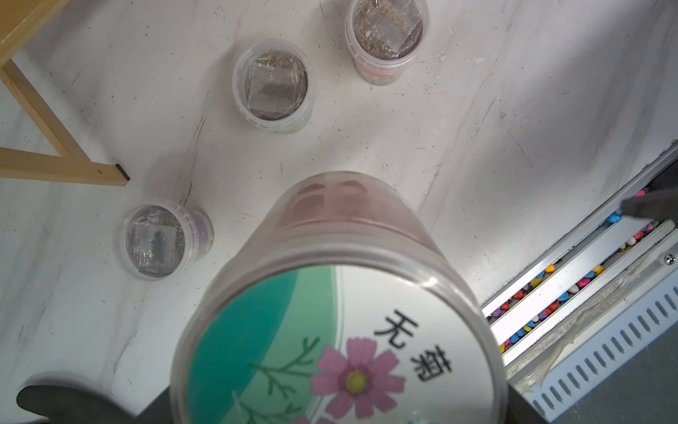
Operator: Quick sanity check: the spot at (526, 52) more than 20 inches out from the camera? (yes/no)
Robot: no
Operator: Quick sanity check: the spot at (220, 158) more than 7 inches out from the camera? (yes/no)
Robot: yes
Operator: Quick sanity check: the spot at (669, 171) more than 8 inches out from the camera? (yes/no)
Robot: yes
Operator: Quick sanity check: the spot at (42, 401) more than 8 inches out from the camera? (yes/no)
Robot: yes
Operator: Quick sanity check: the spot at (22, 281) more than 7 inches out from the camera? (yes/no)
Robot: yes
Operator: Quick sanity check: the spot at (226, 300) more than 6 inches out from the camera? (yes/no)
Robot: no
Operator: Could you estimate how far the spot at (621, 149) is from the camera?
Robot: Roughly 12.7 inches from the viewpoint.
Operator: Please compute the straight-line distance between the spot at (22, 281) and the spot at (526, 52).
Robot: Best guess: 22.4 inches.
